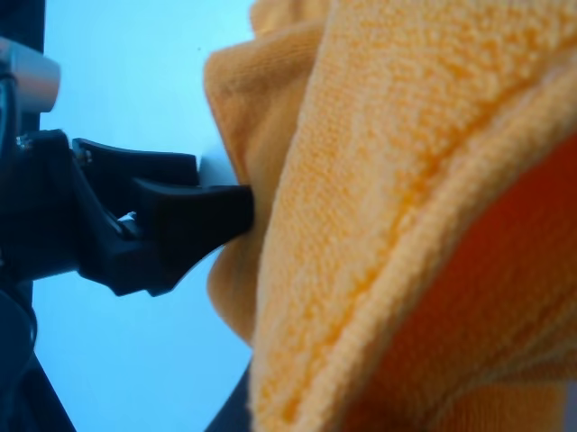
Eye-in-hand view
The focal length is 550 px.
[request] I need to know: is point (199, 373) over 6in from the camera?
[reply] Yes
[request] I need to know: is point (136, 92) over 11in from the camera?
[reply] Yes
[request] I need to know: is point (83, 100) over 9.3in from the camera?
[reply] Yes
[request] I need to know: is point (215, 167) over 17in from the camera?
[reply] No
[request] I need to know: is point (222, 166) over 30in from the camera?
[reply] No
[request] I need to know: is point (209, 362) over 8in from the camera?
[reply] Yes
